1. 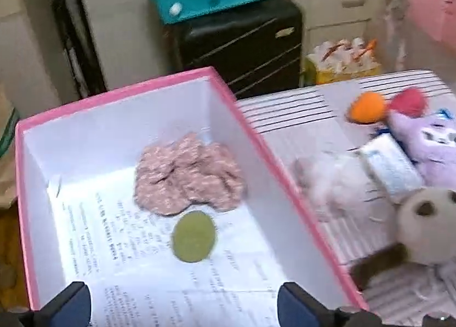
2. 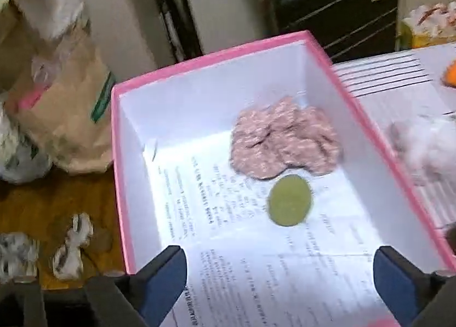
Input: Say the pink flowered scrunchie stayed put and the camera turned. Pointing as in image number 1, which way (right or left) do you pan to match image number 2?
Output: Left
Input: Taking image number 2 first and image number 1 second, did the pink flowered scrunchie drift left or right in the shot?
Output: Left
